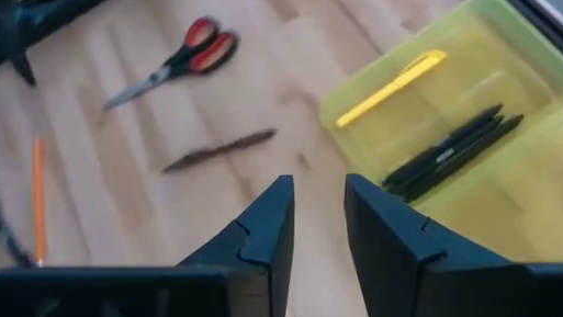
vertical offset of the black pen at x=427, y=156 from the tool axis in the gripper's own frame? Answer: It's 8.8 centimetres down.
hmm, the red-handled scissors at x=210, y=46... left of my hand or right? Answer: Should be left.
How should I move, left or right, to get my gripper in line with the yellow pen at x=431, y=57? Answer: Right, I think.
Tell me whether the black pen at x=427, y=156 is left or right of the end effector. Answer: Confirmed: right.
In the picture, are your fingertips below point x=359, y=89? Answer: Yes.
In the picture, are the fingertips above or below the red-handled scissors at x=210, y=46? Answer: In the picture, the fingertips are below the red-handled scissors at x=210, y=46.
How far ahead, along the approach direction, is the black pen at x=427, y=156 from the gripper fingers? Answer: About 22.3 centimetres, forward only.
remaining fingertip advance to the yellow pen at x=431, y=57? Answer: Roughly 28.8 centimetres ahead of the tips.
